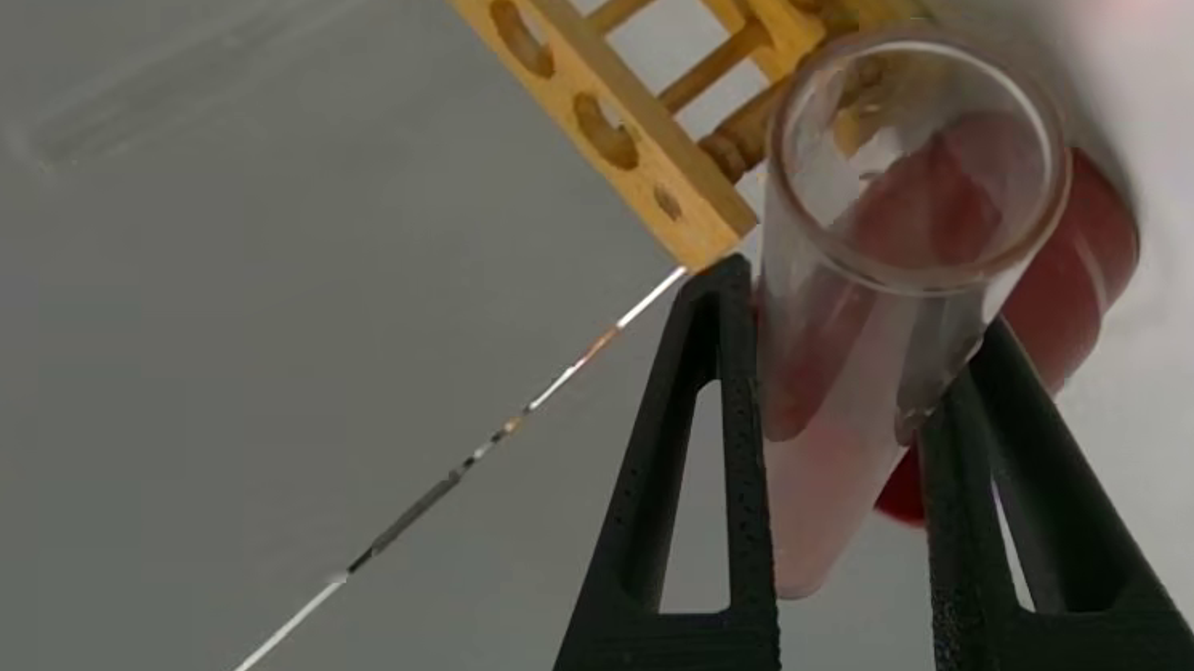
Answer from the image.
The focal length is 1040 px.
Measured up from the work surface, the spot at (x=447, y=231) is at 3 in.
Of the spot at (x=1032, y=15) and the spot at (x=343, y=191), the spot at (x=343, y=191) is higher.
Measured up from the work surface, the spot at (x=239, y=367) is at 7 in.
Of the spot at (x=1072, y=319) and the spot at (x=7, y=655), the spot at (x=7, y=655) is higher.
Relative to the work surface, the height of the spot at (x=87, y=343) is 9 in.
